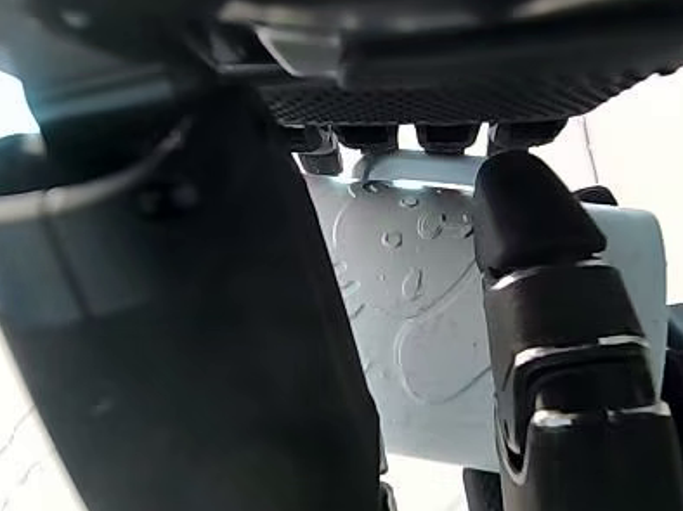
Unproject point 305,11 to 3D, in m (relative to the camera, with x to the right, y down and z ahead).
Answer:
(-0.003, -0.023, 0.052)

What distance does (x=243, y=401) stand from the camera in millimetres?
57

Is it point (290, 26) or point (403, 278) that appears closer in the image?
point (290, 26)

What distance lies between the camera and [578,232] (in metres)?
0.08

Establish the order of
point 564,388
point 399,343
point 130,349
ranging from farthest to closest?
point 399,343 → point 564,388 → point 130,349

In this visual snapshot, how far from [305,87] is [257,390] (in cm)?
4.1

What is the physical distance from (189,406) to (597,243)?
0.07 m

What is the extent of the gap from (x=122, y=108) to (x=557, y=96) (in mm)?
52

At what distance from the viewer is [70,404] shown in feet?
0.17

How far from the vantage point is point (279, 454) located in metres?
0.06

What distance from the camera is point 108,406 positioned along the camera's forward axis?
5.3 cm

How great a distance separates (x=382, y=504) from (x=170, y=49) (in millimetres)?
63

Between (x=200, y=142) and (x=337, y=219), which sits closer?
(x=200, y=142)

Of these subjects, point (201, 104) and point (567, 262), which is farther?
point (567, 262)

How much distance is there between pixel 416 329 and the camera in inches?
4.11

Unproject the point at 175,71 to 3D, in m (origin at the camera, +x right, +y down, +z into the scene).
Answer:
(-0.016, -0.018, 0.055)

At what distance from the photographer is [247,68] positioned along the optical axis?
6.3 centimetres

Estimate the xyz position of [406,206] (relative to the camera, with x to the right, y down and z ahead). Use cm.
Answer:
(1.4, -1.0, 11.1)

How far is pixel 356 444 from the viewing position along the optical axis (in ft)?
0.22

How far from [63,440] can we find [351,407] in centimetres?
3.0

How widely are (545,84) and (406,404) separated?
0.218 ft

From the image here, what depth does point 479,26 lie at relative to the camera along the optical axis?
0.167 ft

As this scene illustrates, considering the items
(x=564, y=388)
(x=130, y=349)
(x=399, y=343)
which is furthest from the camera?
(x=399, y=343)
